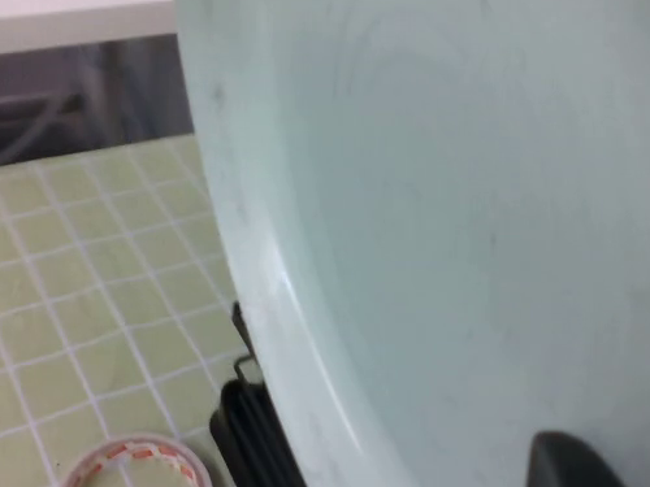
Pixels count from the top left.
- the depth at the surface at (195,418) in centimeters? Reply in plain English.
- The camera is 52.7 centimetres from the surface at (195,418).
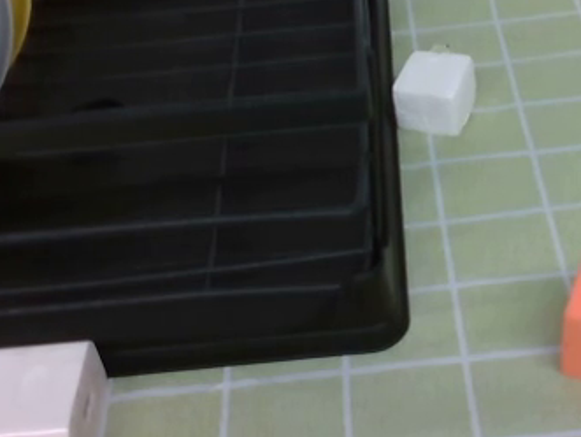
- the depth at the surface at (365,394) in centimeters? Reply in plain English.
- The camera is 44.4 centimetres from the surface at (365,394).
